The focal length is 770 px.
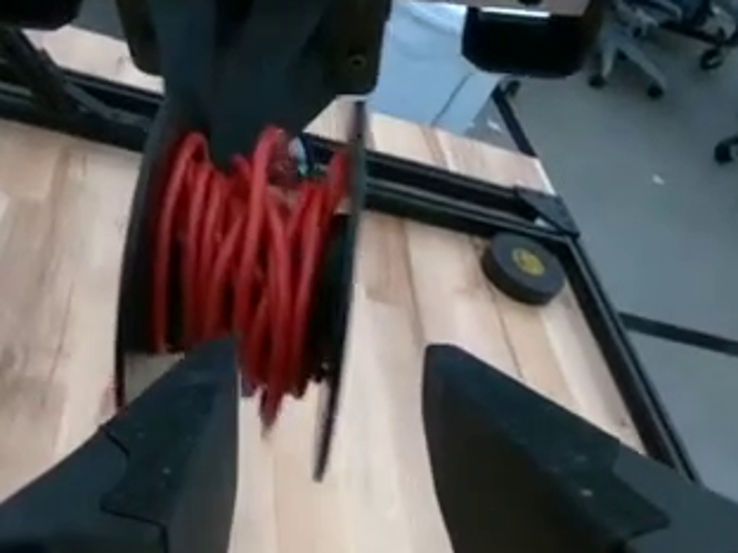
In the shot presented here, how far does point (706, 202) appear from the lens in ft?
9.953

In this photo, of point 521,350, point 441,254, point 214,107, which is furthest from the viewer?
point 441,254

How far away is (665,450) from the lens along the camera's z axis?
2.083ft

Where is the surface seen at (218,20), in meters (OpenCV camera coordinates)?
(-0.034, -0.057, 0.166)

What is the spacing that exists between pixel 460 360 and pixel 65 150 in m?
0.581

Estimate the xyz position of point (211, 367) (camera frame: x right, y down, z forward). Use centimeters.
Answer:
(-1.9, 1.1, 9.2)

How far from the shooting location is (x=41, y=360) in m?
0.460

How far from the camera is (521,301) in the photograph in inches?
28.38

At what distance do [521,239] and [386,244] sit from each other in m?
0.144

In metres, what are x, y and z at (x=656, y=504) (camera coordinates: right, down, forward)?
(0.023, 0.019, 0.068)

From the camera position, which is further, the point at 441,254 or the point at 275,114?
the point at 441,254

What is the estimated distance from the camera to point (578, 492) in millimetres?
69

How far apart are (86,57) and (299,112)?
24.12 inches

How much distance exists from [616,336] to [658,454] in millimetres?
118

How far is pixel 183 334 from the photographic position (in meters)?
0.117

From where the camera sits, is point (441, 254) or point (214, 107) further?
point (441, 254)

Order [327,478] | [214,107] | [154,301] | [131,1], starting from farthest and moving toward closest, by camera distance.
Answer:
1. [327,478]
2. [131,1]
3. [214,107]
4. [154,301]

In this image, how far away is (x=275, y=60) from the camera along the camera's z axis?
0.161 m

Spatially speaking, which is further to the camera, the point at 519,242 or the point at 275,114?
the point at 519,242

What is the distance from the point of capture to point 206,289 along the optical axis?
11.4 cm

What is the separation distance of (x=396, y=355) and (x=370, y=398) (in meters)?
0.055

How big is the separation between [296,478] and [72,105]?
1.173 feet

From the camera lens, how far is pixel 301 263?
12.0 centimetres
